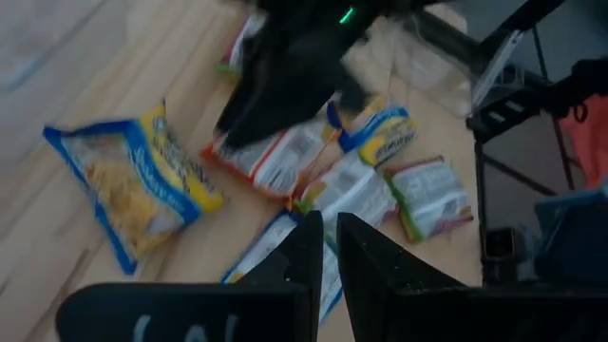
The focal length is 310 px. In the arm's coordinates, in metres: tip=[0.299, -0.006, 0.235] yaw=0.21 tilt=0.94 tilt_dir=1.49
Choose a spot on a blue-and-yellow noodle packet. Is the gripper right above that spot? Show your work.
Blue-and-yellow noodle packet: at (150, 190)
Where the gripper would land: (227, 310)
Error right in the image ≈ -0.090 m
Error up in the image ≈ 0.094 m
Image right, in the arm's axes = (cos(yaw), sin(yaw)) = (cos(0.21), sin(0.21)) = (0.978, 0.208)
Image up, in the arm's axes = (-sin(yaw), cos(yaw)) = (-0.208, 0.978)
Move = error right × image right + error up × image up = -0.090 × (0.978, 0.208) + 0.094 × (-0.208, 0.978) = (-0.108, 0.073) m
Goal = tip + move = (0.299, -0.006) + (-0.108, 0.073) = (0.191, 0.067) m
Length of the move = √((-0.108)² + 0.073²) = 0.130 m
Lined up (within 0.02 m)? 0.130 ≥ 0.02, so no
